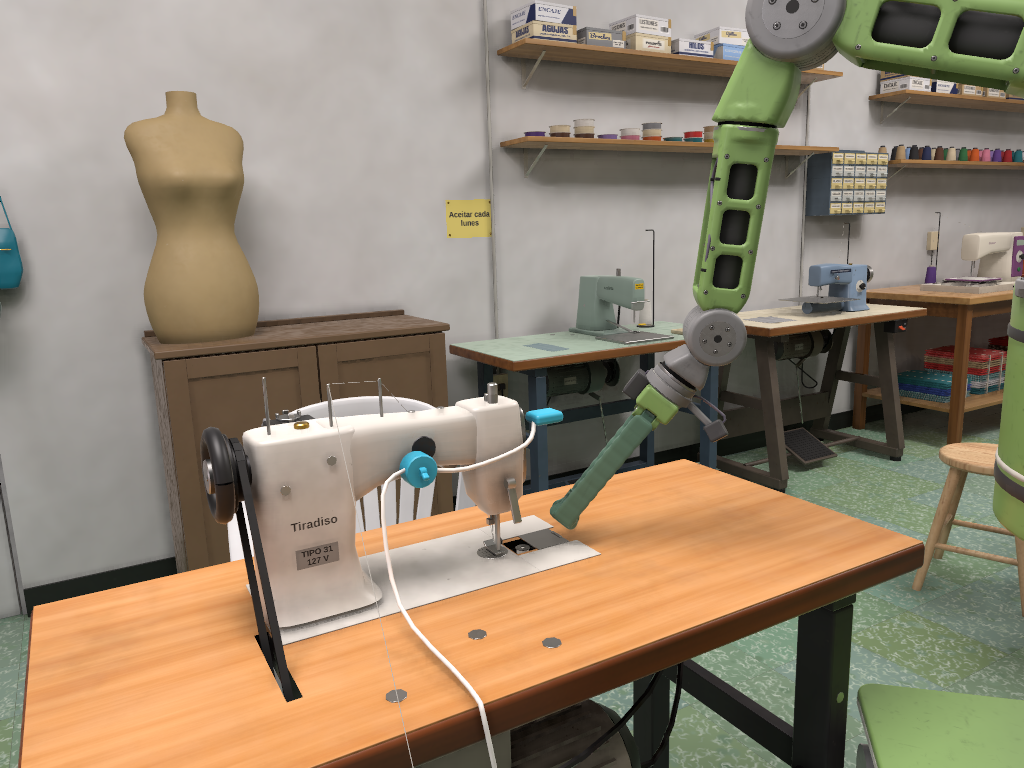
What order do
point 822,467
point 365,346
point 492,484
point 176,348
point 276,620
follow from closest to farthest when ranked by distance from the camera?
1. point 276,620
2. point 492,484
3. point 176,348
4. point 365,346
5. point 822,467

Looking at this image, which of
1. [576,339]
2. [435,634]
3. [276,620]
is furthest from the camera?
[576,339]

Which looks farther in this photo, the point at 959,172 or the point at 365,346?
the point at 959,172

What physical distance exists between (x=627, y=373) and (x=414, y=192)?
1331 mm

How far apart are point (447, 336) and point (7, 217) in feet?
5.03

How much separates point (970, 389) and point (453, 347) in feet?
9.84

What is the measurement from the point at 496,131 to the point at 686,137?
92.0cm

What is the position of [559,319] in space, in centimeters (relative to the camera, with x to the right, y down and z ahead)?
(21.0, -28.5, 339.8)

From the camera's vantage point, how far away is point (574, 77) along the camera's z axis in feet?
10.65

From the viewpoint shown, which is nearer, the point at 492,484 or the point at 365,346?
the point at 492,484

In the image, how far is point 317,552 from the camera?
0.89m

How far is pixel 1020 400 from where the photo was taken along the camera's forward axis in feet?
2.59

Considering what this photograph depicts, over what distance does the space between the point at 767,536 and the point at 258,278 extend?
214.9cm

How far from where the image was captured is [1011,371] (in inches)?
32.06

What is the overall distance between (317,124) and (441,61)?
1.834 feet

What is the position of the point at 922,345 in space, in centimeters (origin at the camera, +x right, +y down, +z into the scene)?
(254.8, -23.9, 477.3)

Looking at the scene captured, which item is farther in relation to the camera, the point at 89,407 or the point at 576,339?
the point at 576,339

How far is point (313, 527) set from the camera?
2.920 feet

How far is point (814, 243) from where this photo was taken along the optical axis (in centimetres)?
414.2

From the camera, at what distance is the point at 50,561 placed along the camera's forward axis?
2.54 meters

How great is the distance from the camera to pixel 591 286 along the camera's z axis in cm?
317.0

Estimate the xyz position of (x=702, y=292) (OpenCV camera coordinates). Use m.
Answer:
(0.240, -0.116, 0.971)

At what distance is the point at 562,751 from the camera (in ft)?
2.80
